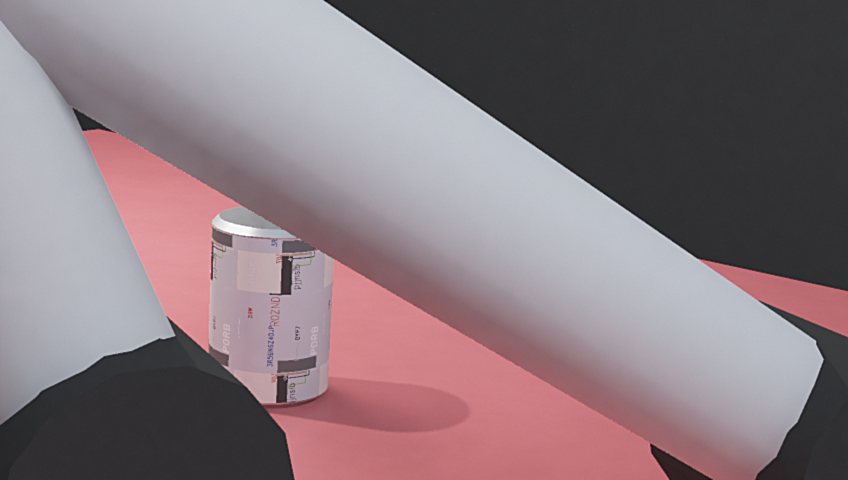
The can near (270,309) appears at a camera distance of 0.892 m.
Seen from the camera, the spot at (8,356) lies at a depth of 0.452 m.
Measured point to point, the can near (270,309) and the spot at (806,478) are 0.387 m apart.
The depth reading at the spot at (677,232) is 3.934 m.
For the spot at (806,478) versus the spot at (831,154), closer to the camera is the spot at (806,478).
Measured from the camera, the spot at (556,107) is 4.011 m away.
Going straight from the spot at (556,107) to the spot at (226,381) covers 3.590 m.
